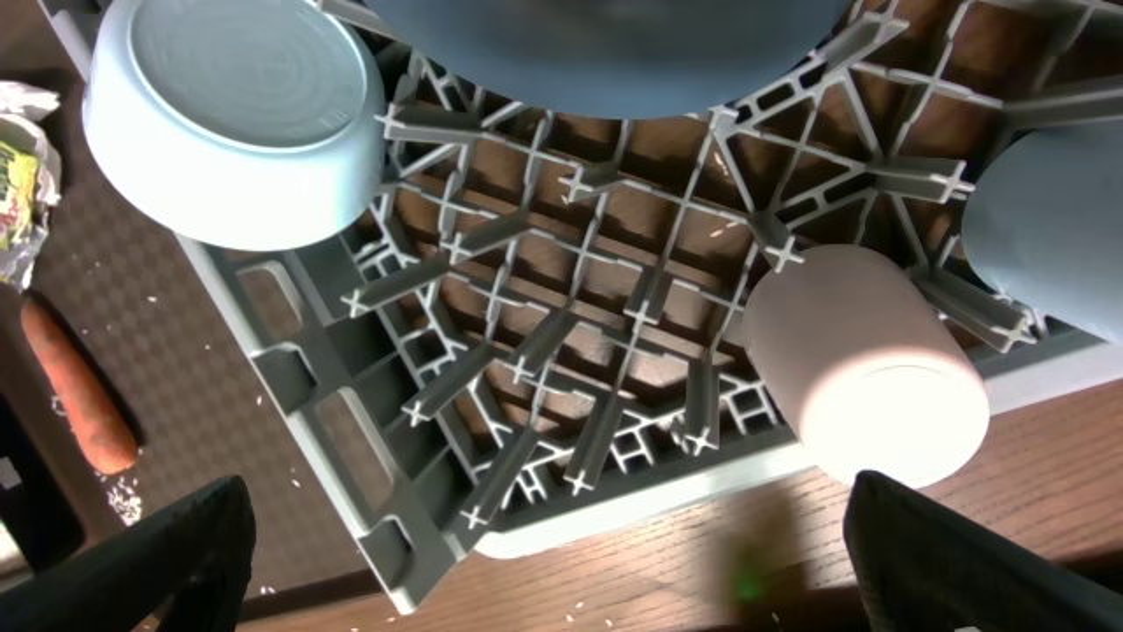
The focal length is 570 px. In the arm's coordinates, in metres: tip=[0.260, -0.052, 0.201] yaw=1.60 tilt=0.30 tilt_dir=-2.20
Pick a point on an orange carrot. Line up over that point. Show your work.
Orange carrot: pixel (107, 441)
Going straight down, the gripper lands at: (644, 314)
Offset right in the image ≈ -0.374 m
Offset up in the image ≈ -0.128 m
Image right, in the arm's axes = (cos(yaw), sin(yaw)) = (cos(1.60), sin(1.60)) = (-0.029, 1.000)
Image up, in the arm's axes = (-sin(yaw), cos(yaw)) = (-1.000, -0.029)
Move = offset right × image right + offset up × image up = -0.374 × (-0.029, 1.000) + (-0.128) × (-1.000, -0.029) = (0.139, -0.370) m
Goal = tip + move = (0.260, -0.052) + (0.139, -0.370) = (0.399, -0.422) m
Length of the move = √(0.139² + (-0.370)²) = 0.395 m
Lined up to begin with (within 0.02 m)? 0.395 ≥ 0.02, so no
